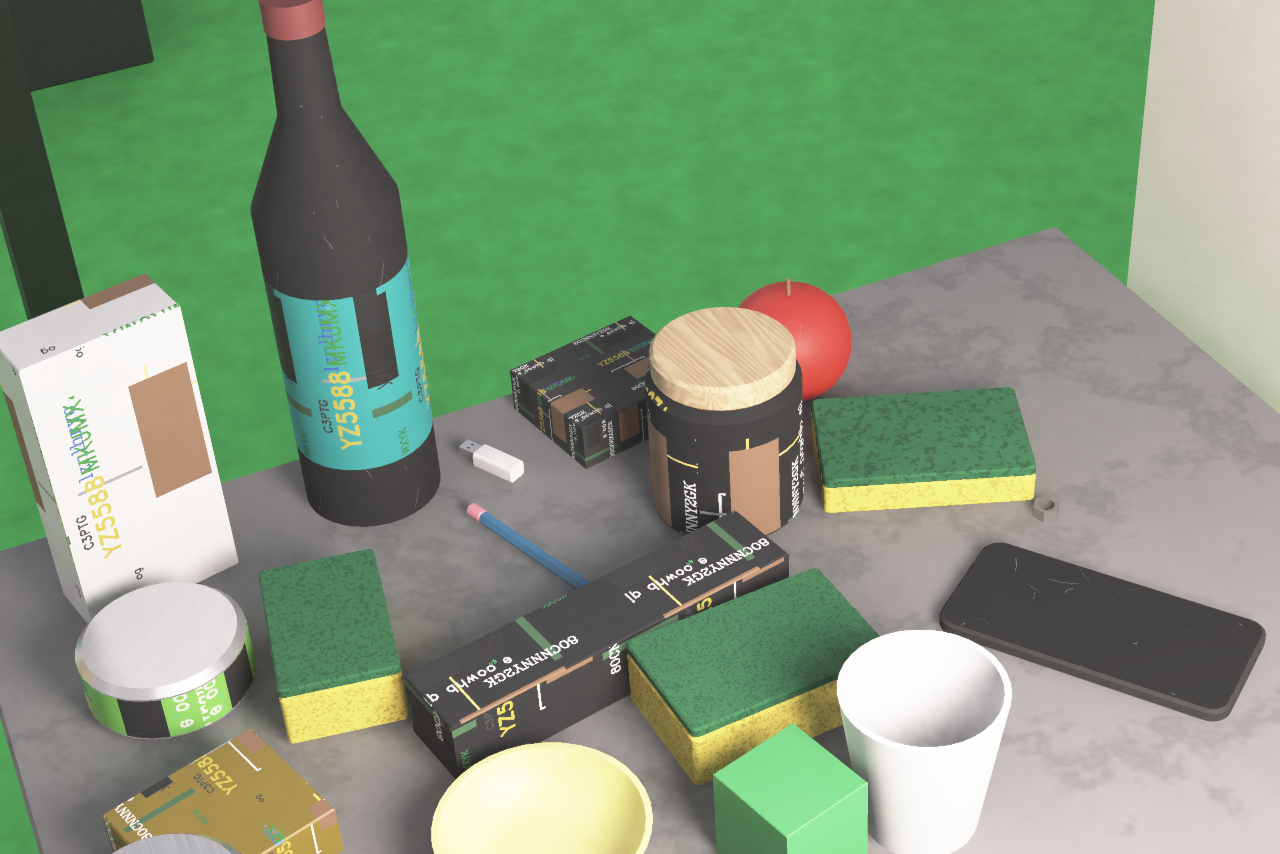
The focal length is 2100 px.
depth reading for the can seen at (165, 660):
1029 mm
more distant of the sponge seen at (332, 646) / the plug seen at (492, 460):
the plug
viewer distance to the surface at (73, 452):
1038 mm
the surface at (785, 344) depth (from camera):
1089 mm
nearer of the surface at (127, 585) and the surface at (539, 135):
the surface at (127, 585)
